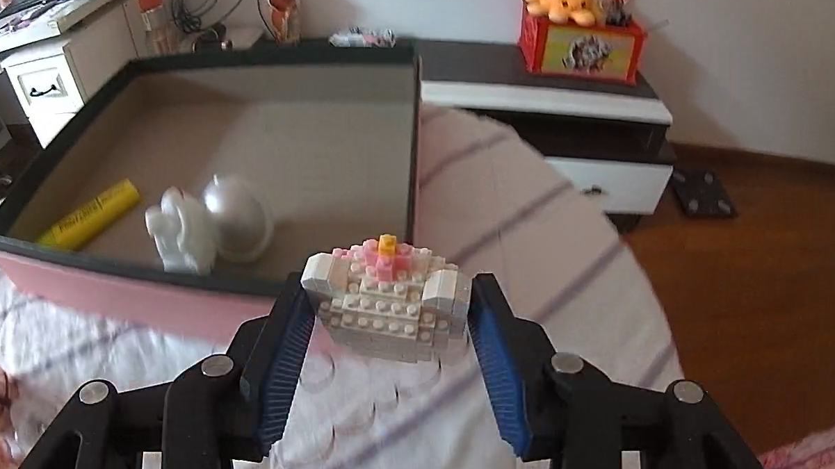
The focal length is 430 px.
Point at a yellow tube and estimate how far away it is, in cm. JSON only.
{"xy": [91, 224], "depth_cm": 25.3}
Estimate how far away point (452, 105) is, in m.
0.976
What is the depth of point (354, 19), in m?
1.259
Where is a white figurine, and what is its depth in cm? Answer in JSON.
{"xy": [181, 234], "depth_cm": 20.3}
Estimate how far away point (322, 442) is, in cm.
16.6
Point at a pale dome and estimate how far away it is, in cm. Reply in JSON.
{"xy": [240, 220], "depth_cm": 22.1}
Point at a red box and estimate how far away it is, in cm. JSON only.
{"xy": [585, 46], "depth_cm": 101.1}
